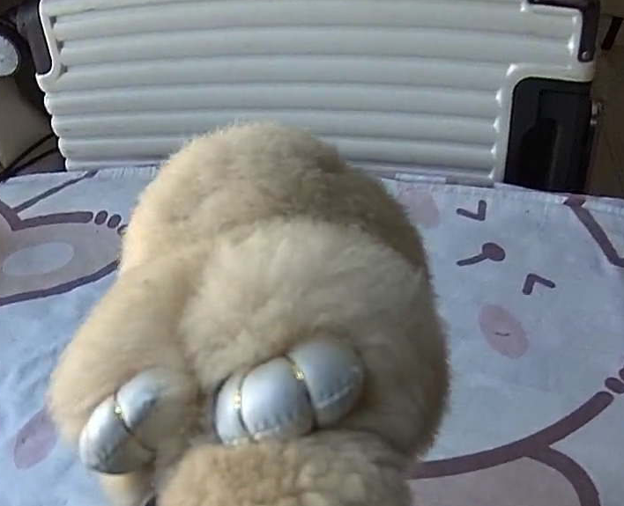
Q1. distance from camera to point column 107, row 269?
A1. 19.7 in

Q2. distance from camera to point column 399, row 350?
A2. 3.9 in

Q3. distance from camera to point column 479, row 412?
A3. 14.5 in

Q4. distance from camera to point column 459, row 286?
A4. 17.8 in

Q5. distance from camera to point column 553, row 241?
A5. 18.9 in

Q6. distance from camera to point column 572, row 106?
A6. 19.3 in

